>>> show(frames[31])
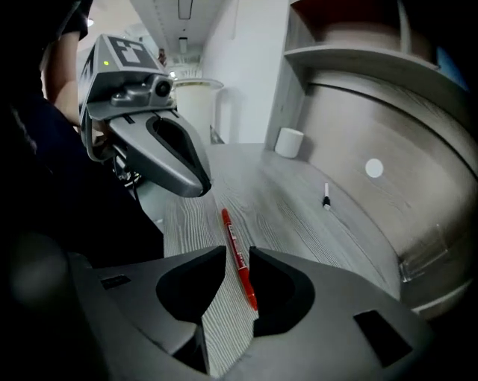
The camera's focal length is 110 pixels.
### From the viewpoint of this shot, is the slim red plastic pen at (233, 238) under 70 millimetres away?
No.

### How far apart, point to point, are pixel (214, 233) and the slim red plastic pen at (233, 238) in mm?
28

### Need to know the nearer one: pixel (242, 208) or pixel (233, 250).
pixel (233, 250)

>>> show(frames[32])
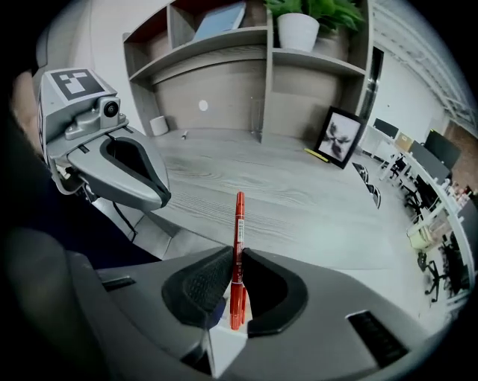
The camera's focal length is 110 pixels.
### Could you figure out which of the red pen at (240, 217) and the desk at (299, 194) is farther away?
desk

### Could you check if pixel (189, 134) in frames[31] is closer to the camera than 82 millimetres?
No.

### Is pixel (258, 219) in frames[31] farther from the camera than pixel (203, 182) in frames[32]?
No.

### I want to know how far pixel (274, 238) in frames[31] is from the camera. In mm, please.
155

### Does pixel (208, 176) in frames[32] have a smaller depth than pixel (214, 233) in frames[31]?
No.

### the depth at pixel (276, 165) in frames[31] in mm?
323

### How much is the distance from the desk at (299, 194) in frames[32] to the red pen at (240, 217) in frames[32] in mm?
137

